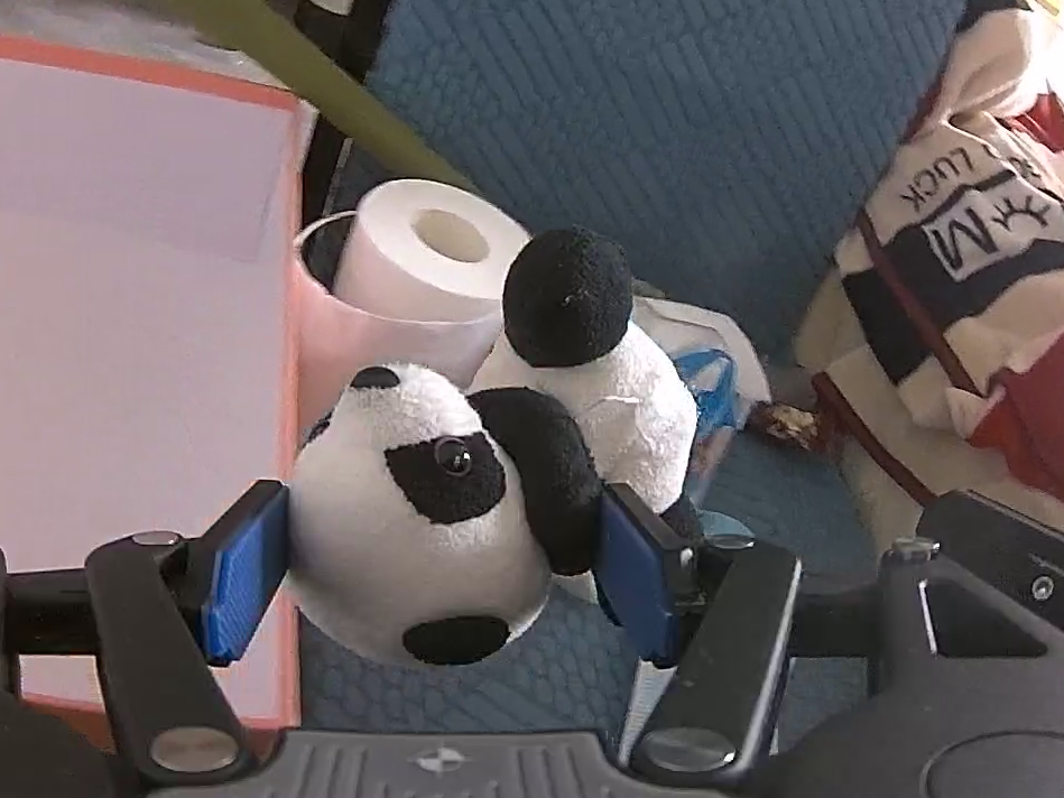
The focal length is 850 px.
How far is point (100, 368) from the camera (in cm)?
39.9
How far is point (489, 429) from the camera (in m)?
0.146
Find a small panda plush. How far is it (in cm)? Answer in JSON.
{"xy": [573, 342], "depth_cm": 17.1}
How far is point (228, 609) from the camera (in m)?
0.099
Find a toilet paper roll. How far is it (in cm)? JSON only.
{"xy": [431, 251], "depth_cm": 39.6}
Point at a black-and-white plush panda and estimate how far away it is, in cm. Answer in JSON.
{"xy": [443, 509], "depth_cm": 12.7}
